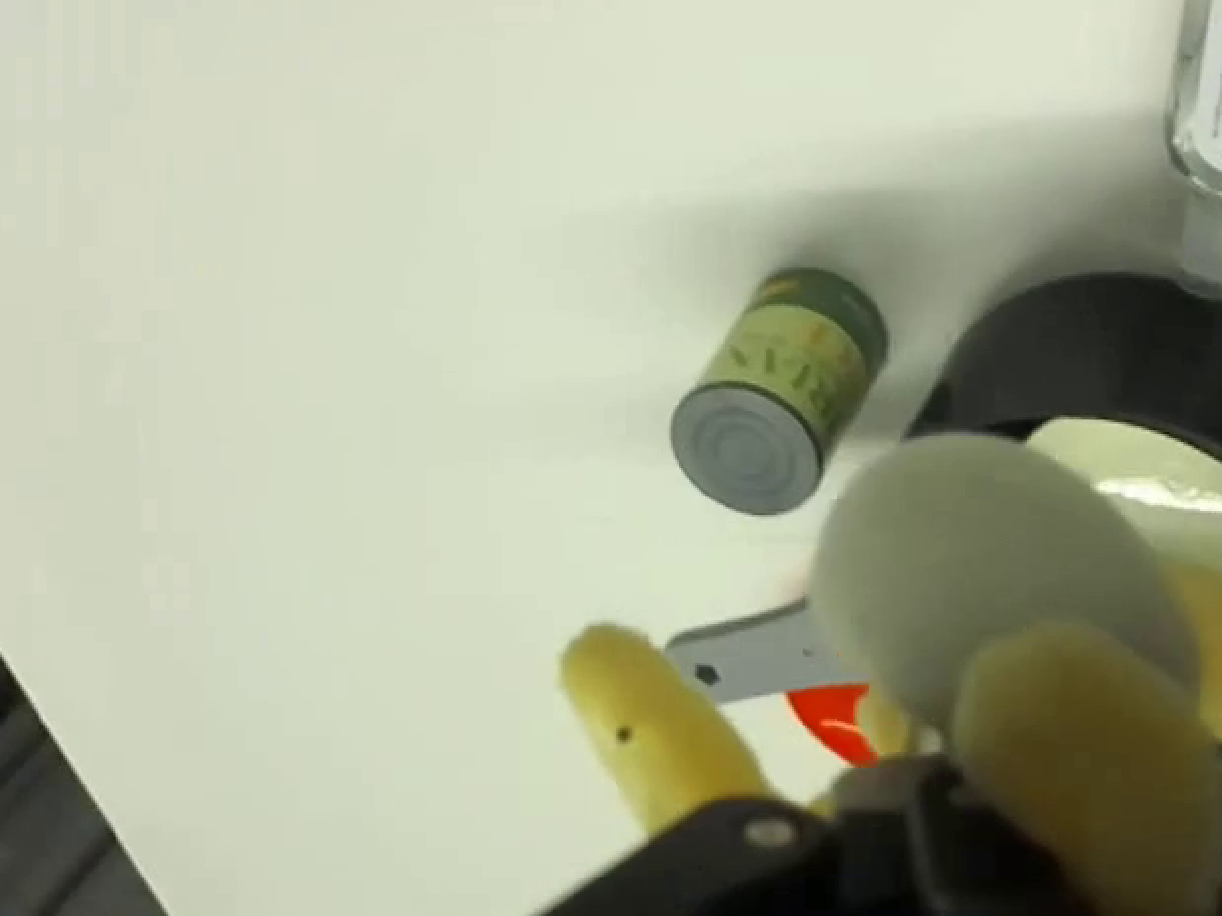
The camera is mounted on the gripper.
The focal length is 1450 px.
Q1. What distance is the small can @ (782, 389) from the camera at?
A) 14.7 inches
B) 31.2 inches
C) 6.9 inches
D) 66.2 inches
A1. A

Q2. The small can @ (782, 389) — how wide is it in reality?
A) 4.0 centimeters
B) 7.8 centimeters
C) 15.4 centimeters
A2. A

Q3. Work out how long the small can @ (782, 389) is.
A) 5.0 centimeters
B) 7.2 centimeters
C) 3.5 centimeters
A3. B

